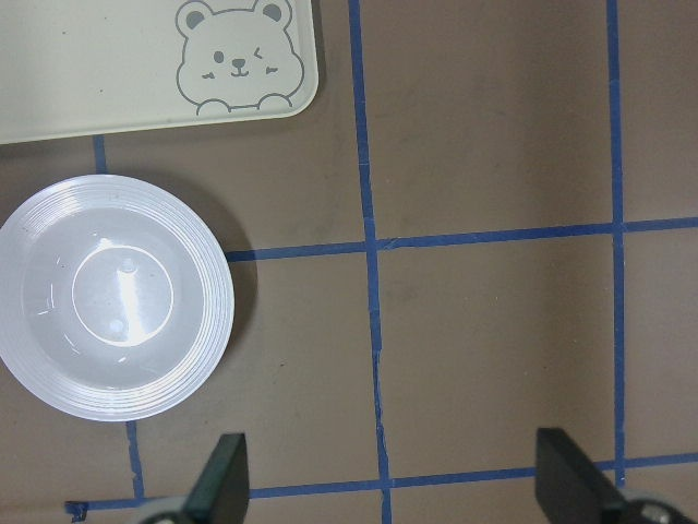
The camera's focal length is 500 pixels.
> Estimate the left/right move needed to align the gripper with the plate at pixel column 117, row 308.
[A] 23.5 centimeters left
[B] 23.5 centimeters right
[A] 23.5 centimeters left
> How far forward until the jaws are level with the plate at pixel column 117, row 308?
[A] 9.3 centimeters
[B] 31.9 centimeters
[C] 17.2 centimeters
[B] 31.9 centimeters
